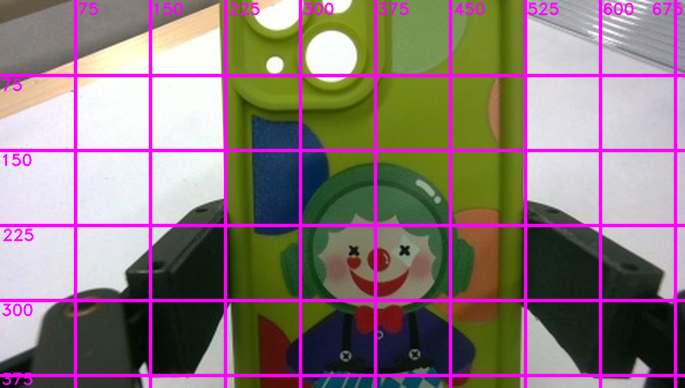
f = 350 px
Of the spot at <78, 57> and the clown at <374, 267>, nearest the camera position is the clown at <374, 267>.
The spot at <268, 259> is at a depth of 3 inches.
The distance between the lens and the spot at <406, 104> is 3 inches.
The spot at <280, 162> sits 3 inches from the camera.
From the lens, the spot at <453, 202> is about 3 inches away.
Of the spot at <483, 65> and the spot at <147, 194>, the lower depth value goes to the spot at <483, 65>.
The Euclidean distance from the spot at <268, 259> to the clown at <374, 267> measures 1 inch.
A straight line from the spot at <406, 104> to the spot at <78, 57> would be 78 inches long.
